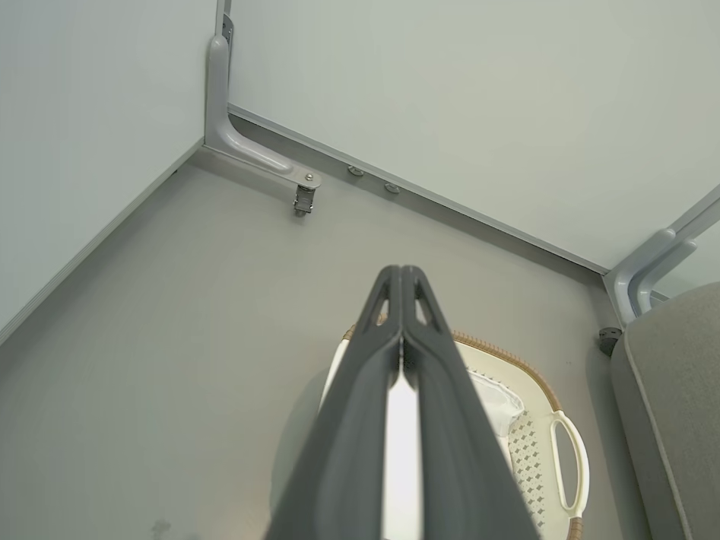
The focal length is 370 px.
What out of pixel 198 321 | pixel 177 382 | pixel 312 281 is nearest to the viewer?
pixel 177 382

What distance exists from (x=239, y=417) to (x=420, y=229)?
0.525 metres

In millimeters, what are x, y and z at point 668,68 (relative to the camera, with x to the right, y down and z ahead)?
(502, -328, 536)

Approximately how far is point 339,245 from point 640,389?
57.8 cm

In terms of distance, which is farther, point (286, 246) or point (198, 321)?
point (286, 246)

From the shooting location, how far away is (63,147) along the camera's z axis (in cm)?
35.9

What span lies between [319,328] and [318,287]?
7.9 cm

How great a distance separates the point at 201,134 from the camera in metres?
0.639

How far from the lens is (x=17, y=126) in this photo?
0.986 feet

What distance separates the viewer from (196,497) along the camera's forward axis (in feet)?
1.377

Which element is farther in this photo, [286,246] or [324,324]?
[286,246]

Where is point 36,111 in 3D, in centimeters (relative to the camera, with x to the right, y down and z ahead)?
(-26.9, -13.2, 31.2)

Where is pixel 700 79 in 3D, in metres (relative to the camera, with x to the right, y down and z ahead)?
(0.560, -0.314, 0.534)

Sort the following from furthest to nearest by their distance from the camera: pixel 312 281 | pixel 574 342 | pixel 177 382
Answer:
pixel 574 342 → pixel 312 281 → pixel 177 382

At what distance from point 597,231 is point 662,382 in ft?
1.174

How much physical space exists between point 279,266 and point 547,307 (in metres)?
0.583

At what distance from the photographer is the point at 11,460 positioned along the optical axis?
0.389 meters

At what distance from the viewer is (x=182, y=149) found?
0.596 metres

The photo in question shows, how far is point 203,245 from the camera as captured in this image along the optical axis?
622 mm

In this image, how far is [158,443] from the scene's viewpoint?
1.444 feet

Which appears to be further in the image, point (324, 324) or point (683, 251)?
point (683, 251)

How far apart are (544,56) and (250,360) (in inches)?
25.81

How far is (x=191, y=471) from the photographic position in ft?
1.419
